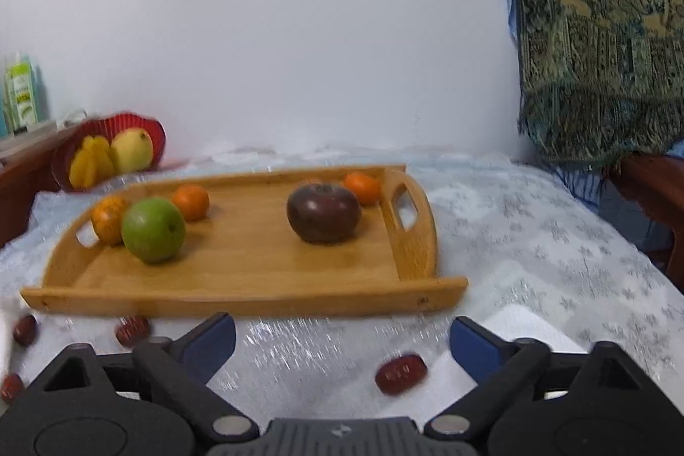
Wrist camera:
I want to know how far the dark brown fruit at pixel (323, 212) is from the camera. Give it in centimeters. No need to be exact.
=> Approximately 31 cm
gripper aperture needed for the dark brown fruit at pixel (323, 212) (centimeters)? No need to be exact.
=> Approximately 6 cm
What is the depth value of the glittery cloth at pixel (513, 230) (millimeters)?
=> Approximately 361 mm
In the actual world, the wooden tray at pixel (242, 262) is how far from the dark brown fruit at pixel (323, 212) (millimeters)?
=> Approximately 82 mm
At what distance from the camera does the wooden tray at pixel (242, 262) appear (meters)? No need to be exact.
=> Approximately 0.31 m
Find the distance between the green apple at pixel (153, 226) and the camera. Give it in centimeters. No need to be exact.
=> Approximately 29 cm
